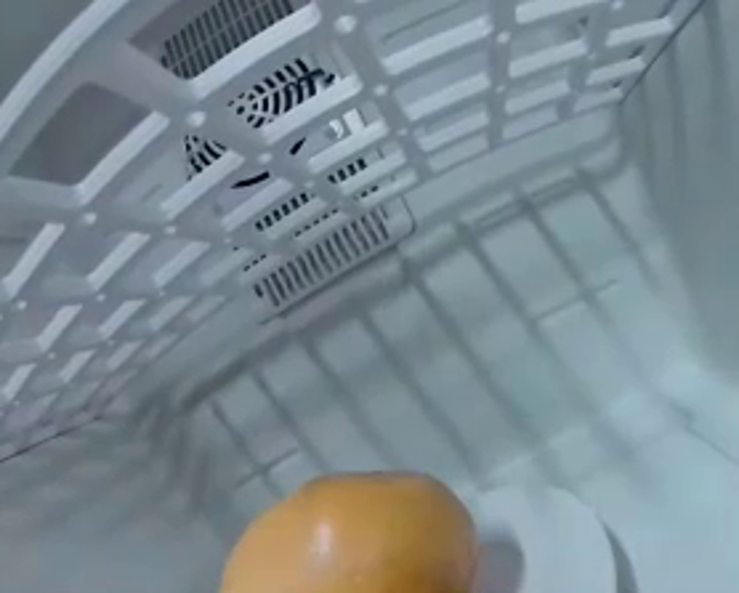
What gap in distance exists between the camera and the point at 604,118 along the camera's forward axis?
7.63 inches

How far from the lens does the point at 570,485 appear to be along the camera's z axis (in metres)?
0.165

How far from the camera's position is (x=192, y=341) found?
268 mm

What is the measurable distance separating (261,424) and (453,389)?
0.394 ft

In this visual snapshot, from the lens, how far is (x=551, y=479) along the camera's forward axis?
0.587 ft

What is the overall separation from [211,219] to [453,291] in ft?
0.408

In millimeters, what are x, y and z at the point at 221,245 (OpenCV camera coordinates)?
(-53, -19, 160)

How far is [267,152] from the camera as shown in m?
0.121

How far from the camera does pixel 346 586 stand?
0.091 metres

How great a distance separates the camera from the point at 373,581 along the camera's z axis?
3.67 inches

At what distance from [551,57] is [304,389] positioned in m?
0.205

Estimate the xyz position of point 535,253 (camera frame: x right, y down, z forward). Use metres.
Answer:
(0.086, -0.026, 0.208)

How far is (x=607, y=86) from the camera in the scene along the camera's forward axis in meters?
0.172

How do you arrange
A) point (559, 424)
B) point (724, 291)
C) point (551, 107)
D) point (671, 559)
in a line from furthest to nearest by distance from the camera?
point (559, 424), point (551, 107), point (724, 291), point (671, 559)

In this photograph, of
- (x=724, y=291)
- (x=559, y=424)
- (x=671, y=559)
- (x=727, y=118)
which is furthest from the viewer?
(x=559, y=424)

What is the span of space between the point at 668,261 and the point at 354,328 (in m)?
0.179

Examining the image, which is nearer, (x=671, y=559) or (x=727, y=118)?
(x=671, y=559)

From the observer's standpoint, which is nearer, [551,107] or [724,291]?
[724,291]

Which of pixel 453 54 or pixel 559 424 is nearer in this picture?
pixel 453 54

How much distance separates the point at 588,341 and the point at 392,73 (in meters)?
0.165

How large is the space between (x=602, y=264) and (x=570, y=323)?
0.037m

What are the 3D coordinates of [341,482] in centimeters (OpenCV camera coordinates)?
(-1.1, 5.4, 11.8)

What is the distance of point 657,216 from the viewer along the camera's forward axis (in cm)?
18.0
